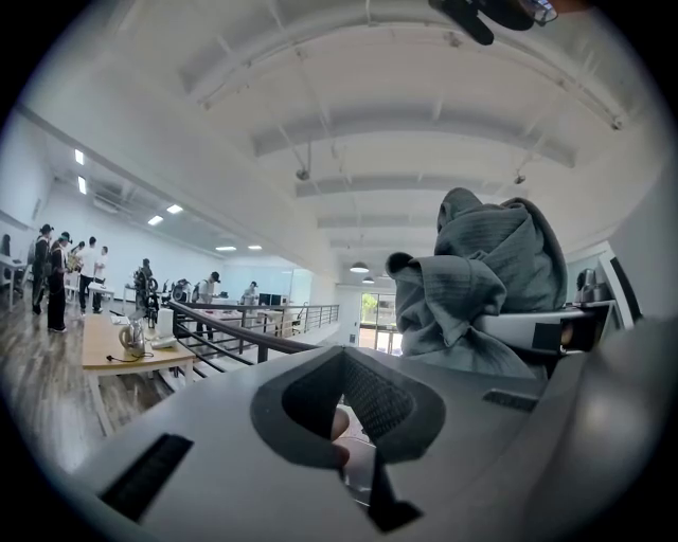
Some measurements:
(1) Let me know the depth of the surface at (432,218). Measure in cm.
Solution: The camera is 411.7 cm from the surface at (432,218).
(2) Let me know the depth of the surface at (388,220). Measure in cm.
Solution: The camera is 437.9 cm from the surface at (388,220).
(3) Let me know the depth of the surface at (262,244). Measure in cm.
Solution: The camera is 281.6 cm from the surface at (262,244).
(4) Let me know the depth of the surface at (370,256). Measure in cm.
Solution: The camera is 624.9 cm from the surface at (370,256).
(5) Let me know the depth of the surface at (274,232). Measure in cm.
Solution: The camera is 302.8 cm from the surface at (274,232).
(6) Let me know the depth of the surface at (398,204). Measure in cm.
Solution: The camera is 376.7 cm from the surface at (398,204).
